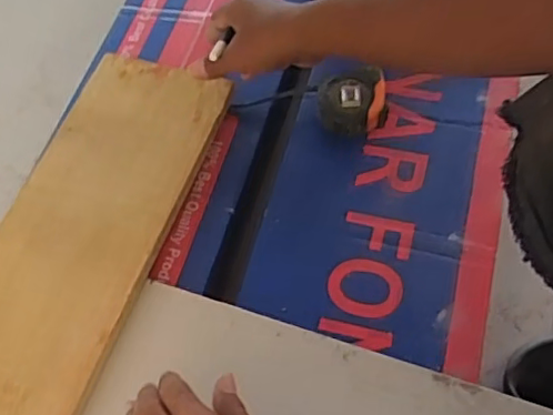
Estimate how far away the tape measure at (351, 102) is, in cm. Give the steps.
Endpoints: (316, 104), (387, 105)
Real size ≈ 7.3 cm
Size in the image = √((387 − 316)² + (105 − 104)²) = 71 px
Focal length ≈ 630 px
Distance from the camera = focal length × real size ÷ size in the image = 630 × 7.3 ÷ 71 = 64.8 cm
